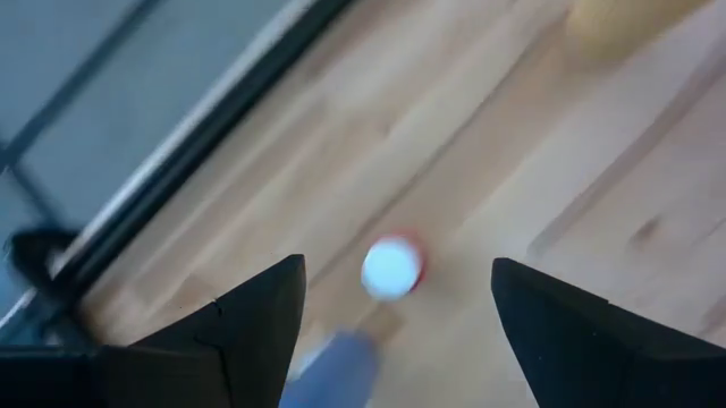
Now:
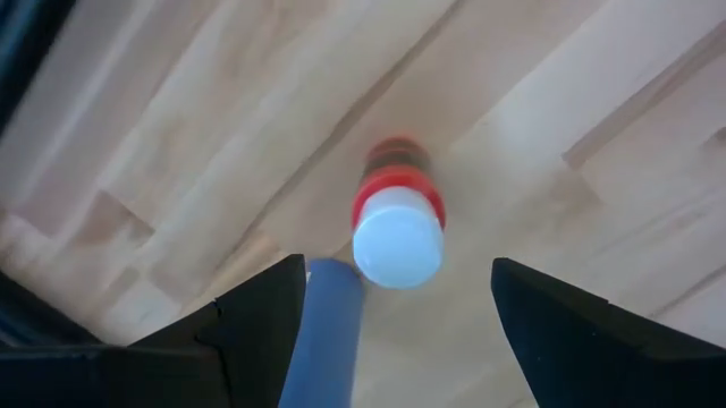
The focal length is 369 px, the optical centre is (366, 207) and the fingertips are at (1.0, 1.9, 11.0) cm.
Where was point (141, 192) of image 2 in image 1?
[218, 274]
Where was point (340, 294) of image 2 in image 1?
[357, 355]
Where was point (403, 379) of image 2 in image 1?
out of view
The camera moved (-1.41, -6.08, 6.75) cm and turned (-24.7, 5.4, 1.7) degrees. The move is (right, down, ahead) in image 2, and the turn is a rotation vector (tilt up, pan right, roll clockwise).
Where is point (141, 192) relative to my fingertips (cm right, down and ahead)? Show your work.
Same point in image 1: (218, 274)
Lens distortion: small
With the camera's turn undone = (218, 274) rotated by (24.7, -5.4, -1.7) degrees = (173, 117)
Shift in y = 117 - 192 = -75 px
Pixels from centre = 117 - 207 = -90 px
Depth = (focal length * move down - pixels from centre * move ahead) / shift = (369 * (-6.08) - (-90) * 6.75) / (-75) = (-2243.52 - (-607.5)) / (-75) = -1636.02 / (-75) = 21.8 cm
Right of the camera ~ -13.5 cm
Down from the camera ~ -0.9 cm
Offset = (right, down, depth) - fingertips = (-13.5, -0.9, 21.8) - (1.0, 1.9, 11.0) = (-14.5, -2.8, 10.8) cm
Would closing now pinch that exact spot? no
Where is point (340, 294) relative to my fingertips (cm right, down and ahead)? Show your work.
Same point in image 1: (357, 355)
Lens distortion: small
With the camera's turn undone = (357, 355) rotated by (24.7, -5.4, -1.7) degrees = (325, 190)
Shift in y = 190 - 294 = -104 px
Pixels from centre = 190 - 207 = -17 px
Depth = (focal length * move down - pixels from centre * move ahead) / shift = (369 * (-6.08) - (-17) * 6.75) / (-104) = (-2243.52 - (-114.75)) / (-104) = -2128.77 / (-104) = 20.5 cm
Right of the camera = (x - centre x) * depth / focal length = (340 - 366) * 20.5 / 369 = -1.4 cm
Down from the camera = (y - centre y) * depth / focal length = (294 - 207) * 20.5 / 369 = 4.8 cm
Offset = (right, down, depth) - fingertips = (-1.4, 4.8, 20.5) - (1.0, 1.9, 11.0) = (-2.4, 2.9, 9.5) cm
Would closing now pinch that exact spot? no
